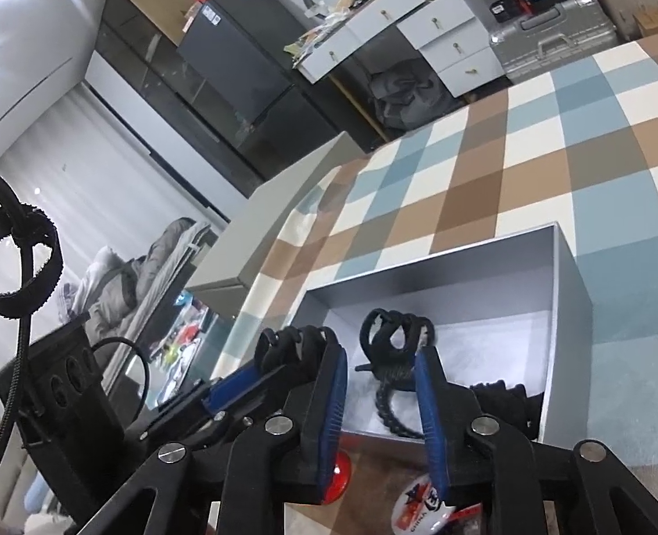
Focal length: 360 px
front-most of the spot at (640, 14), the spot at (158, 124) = spot at (640, 14)
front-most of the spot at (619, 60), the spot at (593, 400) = spot at (593, 400)
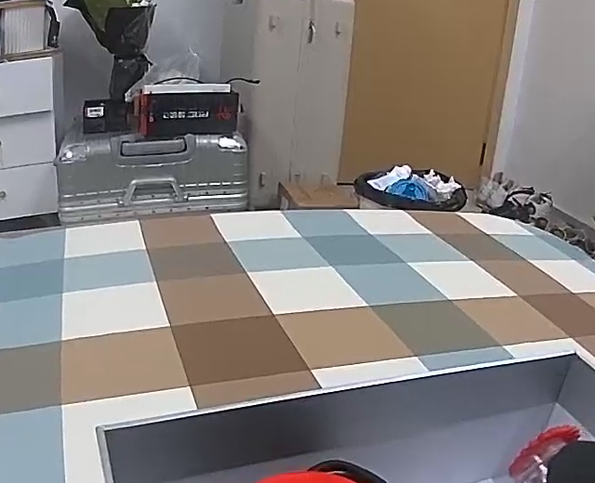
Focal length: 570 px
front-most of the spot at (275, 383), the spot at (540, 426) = spot at (540, 426)
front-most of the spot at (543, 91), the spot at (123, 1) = spot at (123, 1)
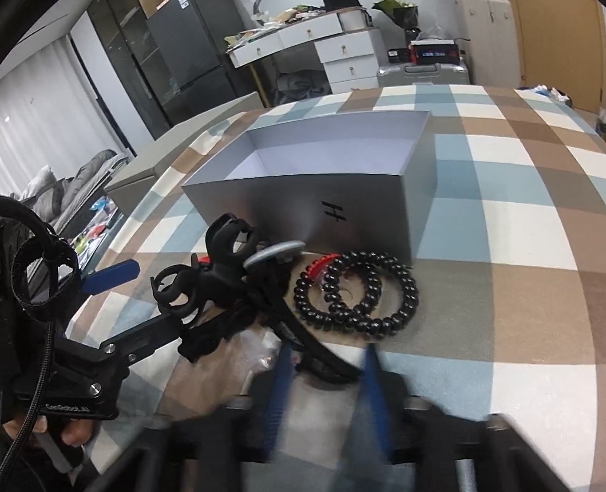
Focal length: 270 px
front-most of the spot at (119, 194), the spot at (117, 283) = spot at (117, 283)
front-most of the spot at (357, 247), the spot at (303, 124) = spot at (357, 247)
